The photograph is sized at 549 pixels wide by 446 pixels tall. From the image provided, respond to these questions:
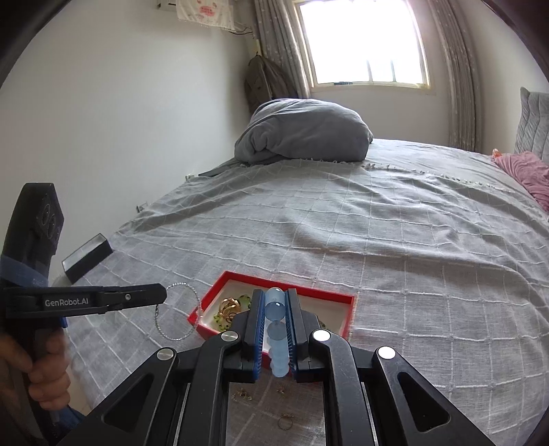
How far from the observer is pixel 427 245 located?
32.9cm

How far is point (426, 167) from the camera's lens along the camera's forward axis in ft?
2.213

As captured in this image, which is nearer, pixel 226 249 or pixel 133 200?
pixel 226 249

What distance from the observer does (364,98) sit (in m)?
1.784

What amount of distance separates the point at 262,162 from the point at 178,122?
3.485 feet

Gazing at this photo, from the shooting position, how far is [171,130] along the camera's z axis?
133.1 cm

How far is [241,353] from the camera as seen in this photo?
0.241 feet

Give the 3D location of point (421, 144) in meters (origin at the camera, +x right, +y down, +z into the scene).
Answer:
(0.940, -0.620, 1.027)

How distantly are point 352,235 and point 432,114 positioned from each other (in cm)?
233.1

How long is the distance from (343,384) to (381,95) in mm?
2549

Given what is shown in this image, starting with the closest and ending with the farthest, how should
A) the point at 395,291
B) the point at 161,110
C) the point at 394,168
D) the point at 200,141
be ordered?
the point at 395,291 → the point at 394,168 → the point at 161,110 → the point at 200,141

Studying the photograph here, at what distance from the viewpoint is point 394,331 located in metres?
0.221

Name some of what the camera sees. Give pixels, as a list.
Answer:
- thin silver chain bracelet (175,310)

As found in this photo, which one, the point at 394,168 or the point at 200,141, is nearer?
the point at 394,168

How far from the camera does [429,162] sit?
73.1 cm

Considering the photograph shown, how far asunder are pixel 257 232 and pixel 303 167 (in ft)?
1.425

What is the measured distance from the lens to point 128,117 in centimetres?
98.9

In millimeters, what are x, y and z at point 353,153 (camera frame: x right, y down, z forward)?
(311, -353, 763)
